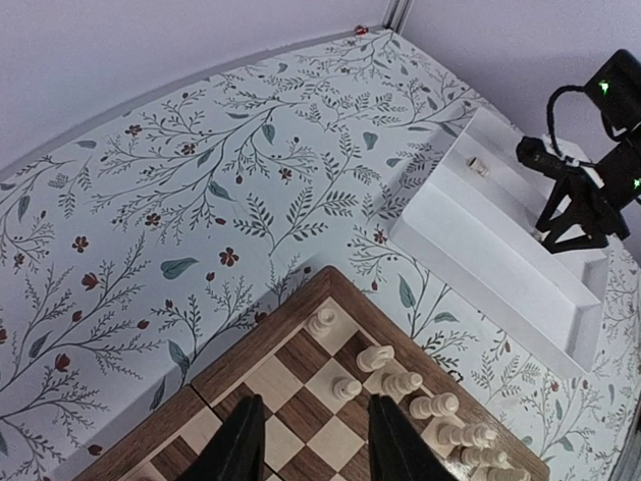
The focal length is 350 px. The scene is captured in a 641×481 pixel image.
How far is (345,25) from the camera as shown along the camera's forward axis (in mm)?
545

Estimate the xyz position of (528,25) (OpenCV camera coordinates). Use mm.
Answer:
(342, -348, 423)

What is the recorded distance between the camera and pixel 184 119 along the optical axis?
0.356 m

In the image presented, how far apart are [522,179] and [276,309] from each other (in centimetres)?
32.6

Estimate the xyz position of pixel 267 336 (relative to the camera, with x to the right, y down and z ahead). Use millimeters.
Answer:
(-38, 69, 240)

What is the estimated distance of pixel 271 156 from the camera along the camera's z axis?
0.353 meters

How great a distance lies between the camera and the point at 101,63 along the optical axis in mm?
308

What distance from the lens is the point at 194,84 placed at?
389 millimetres

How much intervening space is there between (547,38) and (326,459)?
2.065 feet

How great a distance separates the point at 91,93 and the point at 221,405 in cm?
37.1

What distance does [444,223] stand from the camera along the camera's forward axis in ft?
1.158

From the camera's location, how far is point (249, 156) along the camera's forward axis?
1.140ft

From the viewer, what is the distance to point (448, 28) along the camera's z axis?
0.534 meters

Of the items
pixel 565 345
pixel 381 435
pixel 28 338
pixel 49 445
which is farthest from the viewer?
pixel 565 345

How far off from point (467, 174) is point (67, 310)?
1.466 feet

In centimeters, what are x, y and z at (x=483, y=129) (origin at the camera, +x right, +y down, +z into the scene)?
(23.0, -15.5, 43.7)

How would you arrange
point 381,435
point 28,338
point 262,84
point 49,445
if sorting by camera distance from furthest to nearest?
point 262,84 > point 28,338 > point 49,445 > point 381,435

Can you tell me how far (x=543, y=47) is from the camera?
425 mm

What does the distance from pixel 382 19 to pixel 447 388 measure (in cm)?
65.6

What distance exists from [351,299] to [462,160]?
10.03 inches

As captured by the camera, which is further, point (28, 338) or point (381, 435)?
point (28, 338)

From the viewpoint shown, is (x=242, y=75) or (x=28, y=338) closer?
(x=28, y=338)

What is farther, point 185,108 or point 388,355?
point 185,108
